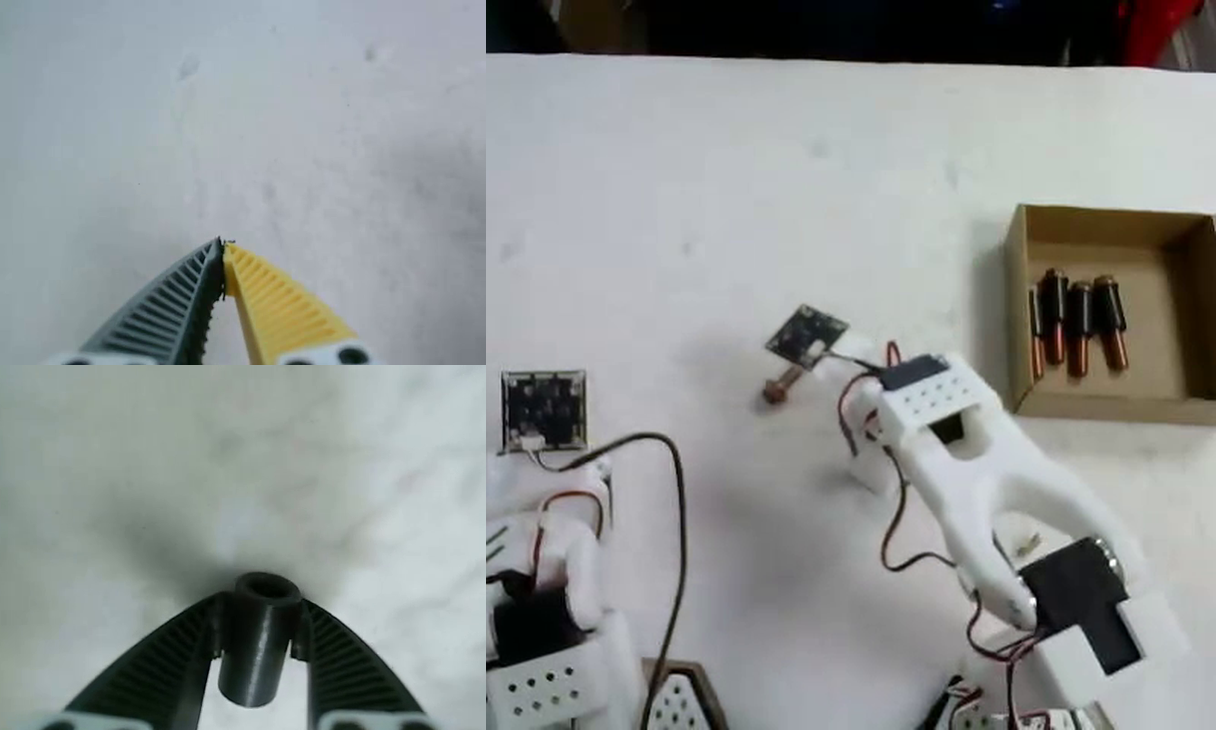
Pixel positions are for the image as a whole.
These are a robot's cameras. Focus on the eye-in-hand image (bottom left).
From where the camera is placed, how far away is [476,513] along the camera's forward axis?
0.336 feet

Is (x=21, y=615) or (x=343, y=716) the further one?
(x=21, y=615)

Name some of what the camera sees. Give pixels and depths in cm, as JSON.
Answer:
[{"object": "white bench", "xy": [94, 429], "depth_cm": 9.6}, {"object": "short black plastic sleeve", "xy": [254, 661], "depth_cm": 11.1}]

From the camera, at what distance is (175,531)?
0.105 metres

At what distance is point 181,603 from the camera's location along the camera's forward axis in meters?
0.114

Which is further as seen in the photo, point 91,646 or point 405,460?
point 91,646

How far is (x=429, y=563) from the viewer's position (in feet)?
0.354

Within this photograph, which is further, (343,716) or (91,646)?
(91,646)

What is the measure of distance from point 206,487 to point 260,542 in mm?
20

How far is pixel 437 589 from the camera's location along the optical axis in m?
0.111

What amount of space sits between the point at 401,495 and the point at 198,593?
0.059 metres

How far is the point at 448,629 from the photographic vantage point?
11.6cm

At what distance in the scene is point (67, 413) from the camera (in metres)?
0.095

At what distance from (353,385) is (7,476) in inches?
3.35

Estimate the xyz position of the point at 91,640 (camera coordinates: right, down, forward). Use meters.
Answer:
(-0.043, 0.026, 0.119)

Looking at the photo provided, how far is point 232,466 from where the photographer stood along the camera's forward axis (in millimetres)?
99

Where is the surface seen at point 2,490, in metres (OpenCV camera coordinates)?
(-0.059, -0.014, 0.102)

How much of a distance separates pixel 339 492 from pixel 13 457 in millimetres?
79
